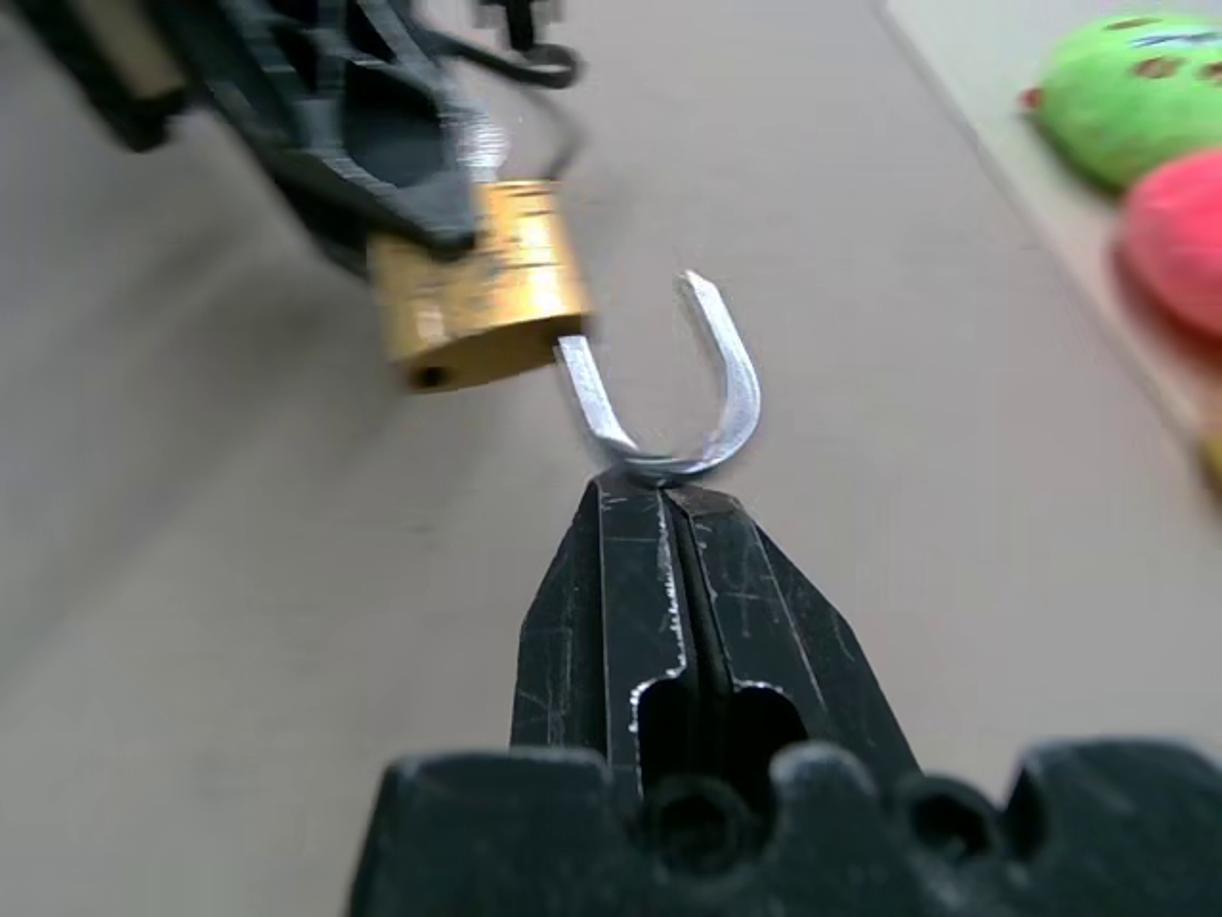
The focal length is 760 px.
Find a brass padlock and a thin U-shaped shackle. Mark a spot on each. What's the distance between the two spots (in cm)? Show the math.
Brass padlock: pixel (478, 319), depth ~ 9.2 cm
Thin U-shaped shackle: pixel (655, 469), depth ~ 9.7 cm
Gap in the image plane ~ 2.8 cm
Depth gap = 9.7 - 9.2 = 0.5 cm
Straight-line distance = sqrt(gap in the image plane**2 + depth gap**2) = sqrt(2.8**2 + 0.5**2) = 2.8 cm
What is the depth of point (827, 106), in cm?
30.9
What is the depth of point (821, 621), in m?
0.069
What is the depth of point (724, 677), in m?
0.063
